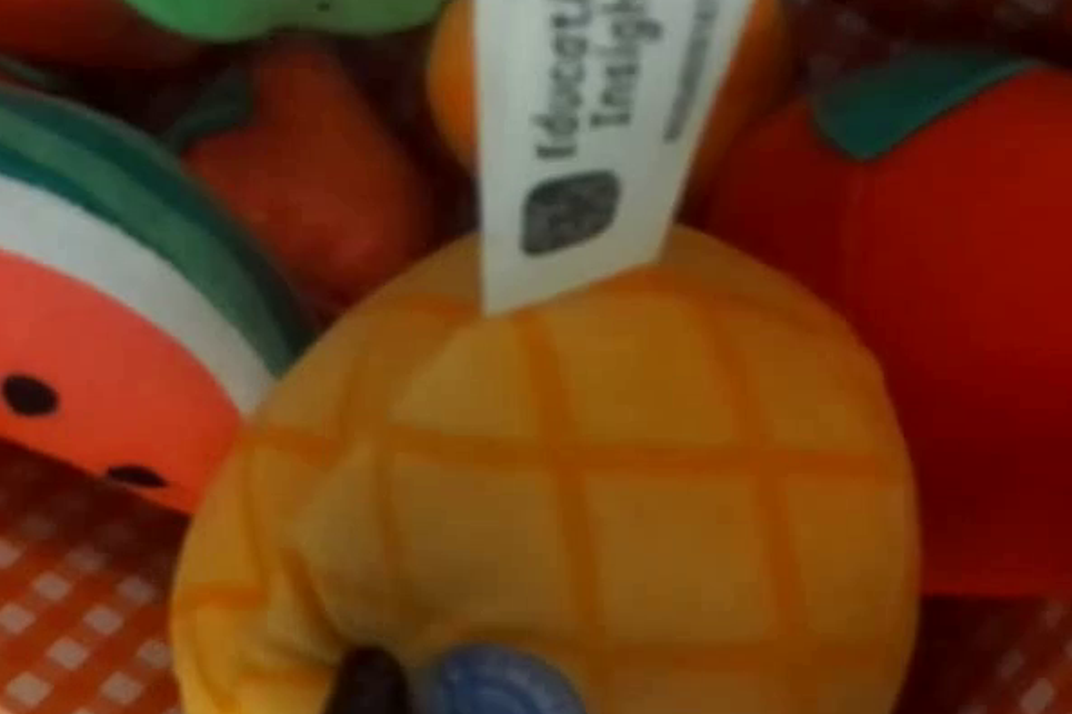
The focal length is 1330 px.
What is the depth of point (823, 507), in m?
0.150
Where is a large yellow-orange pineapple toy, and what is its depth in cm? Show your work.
Position in the image: (561, 496)
Edges: (174, 620), (916, 583)
Span in the image = sqrt((916 - 174)**2 + (620 - 583)**2) = 743 px
Physical span ~ 9.1 cm
Depth = focal length * physical span / span in the image = 1330 * 9.1 / 743 = 16.3 cm
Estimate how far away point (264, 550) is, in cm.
16.2
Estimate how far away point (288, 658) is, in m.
0.162
